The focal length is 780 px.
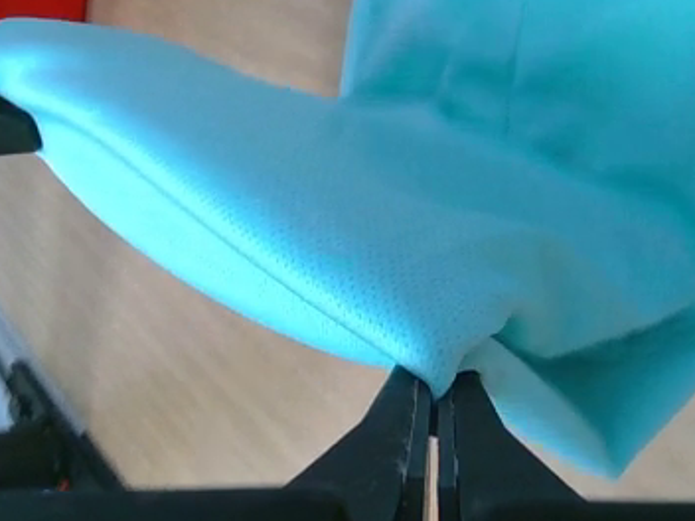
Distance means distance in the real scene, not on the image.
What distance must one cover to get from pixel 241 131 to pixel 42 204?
522 millimetres

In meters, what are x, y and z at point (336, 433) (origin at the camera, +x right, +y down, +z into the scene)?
(-0.005, 0.092, 0.413)

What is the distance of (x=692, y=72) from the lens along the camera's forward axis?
0.764ft

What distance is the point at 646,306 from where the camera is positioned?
0.210 m

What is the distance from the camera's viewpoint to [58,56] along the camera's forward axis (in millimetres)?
233

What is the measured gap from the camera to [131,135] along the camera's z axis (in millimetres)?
202

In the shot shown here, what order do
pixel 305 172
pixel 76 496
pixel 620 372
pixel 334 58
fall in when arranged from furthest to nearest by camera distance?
pixel 334 58 → pixel 620 372 → pixel 305 172 → pixel 76 496

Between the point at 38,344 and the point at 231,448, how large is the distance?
30.9cm

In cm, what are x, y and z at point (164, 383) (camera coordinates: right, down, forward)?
(-12.4, 8.6, 55.2)

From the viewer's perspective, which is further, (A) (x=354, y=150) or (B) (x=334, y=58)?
(B) (x=334, y=58)

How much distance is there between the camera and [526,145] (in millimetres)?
279

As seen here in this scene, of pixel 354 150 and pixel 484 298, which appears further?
pixel 354 150

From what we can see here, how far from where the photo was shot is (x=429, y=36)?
0.307 metres

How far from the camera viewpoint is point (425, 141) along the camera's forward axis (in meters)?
0.241

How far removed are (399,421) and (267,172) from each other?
0.091 metres

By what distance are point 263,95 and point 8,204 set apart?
0.577 metres

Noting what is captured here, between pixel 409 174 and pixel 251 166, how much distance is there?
43 mm

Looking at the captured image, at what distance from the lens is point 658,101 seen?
0.243m

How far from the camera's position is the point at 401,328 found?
0.135 meters

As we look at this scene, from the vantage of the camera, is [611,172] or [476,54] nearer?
[611,172]

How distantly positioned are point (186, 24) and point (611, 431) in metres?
0.364

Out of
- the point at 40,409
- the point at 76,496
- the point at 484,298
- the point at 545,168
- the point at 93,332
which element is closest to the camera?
the point at 76,496

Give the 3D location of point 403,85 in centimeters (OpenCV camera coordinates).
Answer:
(2.4, -7.1, 31.7)
